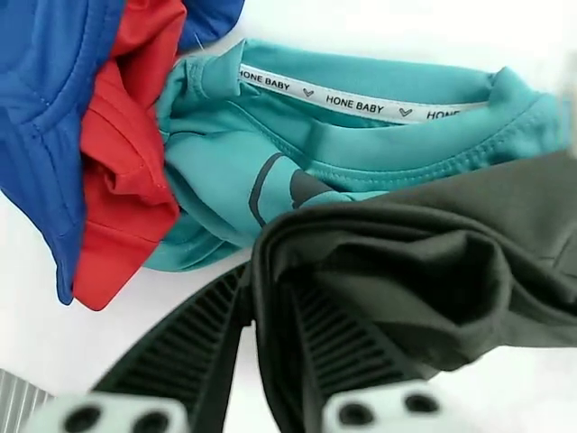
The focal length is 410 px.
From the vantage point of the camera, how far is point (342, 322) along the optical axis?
0.100 metres

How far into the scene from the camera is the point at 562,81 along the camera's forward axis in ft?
0.661

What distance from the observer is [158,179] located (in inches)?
7.49

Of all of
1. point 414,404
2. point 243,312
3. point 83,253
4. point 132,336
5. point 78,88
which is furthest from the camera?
point 132,336

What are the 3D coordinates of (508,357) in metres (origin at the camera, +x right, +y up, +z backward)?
(0.117, -0.075, -0.217)

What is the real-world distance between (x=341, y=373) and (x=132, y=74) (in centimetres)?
18.1

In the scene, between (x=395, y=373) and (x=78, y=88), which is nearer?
(x=395, y=373)

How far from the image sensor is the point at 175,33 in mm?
201

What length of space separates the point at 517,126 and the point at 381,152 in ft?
0.182

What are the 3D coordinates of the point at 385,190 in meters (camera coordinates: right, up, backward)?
(0.045, 0.012, -0.189)

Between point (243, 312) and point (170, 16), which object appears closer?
point (243, 312)

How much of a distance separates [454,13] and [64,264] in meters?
0.234

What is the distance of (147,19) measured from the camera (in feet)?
0.614

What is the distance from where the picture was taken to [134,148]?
0.599 ft

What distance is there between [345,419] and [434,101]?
0.157 meters

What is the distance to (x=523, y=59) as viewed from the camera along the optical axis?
0.205 metres

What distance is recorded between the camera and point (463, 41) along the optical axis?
0.688 ft

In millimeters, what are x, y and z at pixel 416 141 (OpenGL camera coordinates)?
(58, 34, -184)

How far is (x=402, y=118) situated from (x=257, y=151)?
7.1 cm

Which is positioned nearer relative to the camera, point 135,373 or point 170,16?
point 135,373

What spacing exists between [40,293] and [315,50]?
244mm

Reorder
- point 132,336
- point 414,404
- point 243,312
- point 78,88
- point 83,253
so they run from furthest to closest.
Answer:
point 132,336
point 83,253
point 78,88
point 243,312
point 414,404

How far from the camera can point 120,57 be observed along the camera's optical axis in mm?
202
